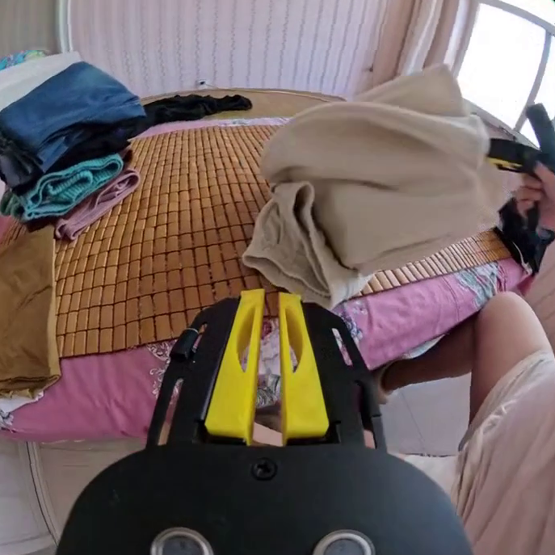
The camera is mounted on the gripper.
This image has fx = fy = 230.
distance from camera to the surface at <91, 220>?
Answer: about 39.4 cm
Could you estimate how far the surface at <238, 102> is from the camera?
Answer: about 96.9 cm
Out of the surface at <85, 326> and the surface at <352, 460>, which one is the farther away?
Answer: the surface at <85, 326>
How far does the camera sit from the surface at <202, 298>?
Answer: about 33.0 cm
What's the distance to the surface at <149, 220> from the camera position?
Answer: about 41.6 cm
Based on this photo, what's the distance between the surface at <91, 220> and the surface at <149, 220>?
Answer: about 14.9 cm
The surface at <164, 115> from the surface at <238, 102>, distance?
Answer: about 40.2 cm
Find the distance between the surface at <164, 115> and the camera.
Answer: about 77.4 cm
